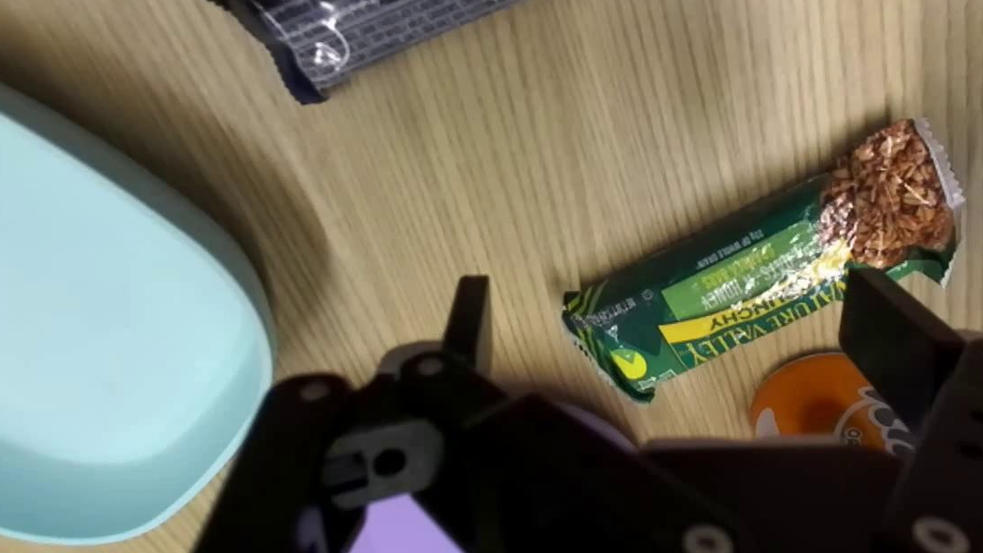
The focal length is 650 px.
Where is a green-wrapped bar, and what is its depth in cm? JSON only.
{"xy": [758, 272], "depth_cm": 21.4}
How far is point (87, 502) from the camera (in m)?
0.279
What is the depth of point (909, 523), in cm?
7.0
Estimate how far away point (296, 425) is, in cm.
9.7
